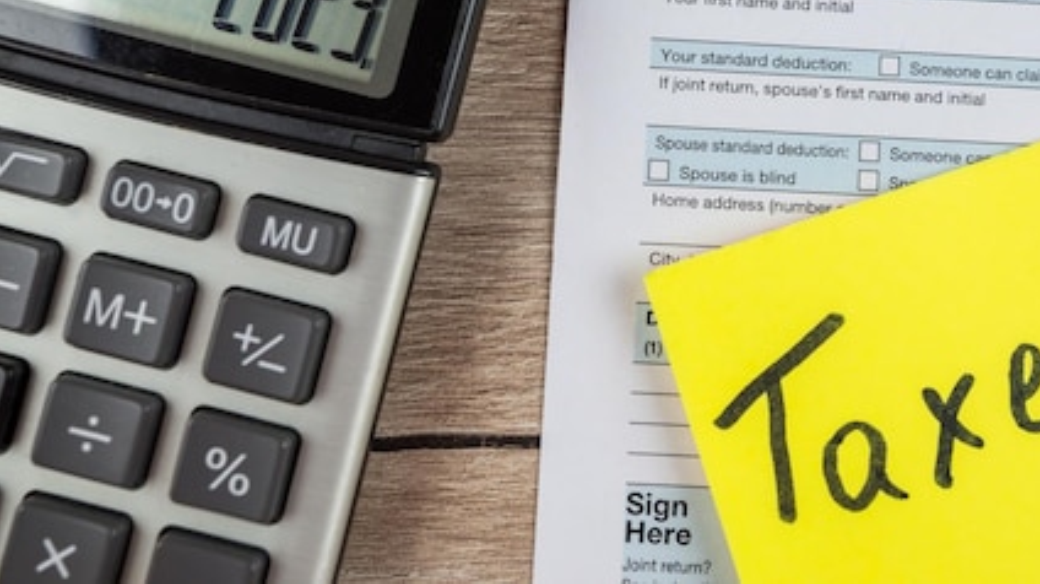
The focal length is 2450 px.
Question: What's the biggest dimension of the 00=0 button at (160,199)?
Answer: I'd say 16 millimeters.

Question: how wide would u say the percent key is
Answer: Around 16 millimeters, I'd say.

Question: How wide does the calculator button at (99,430) measure?
Answer: It measures about 14 millimeters.

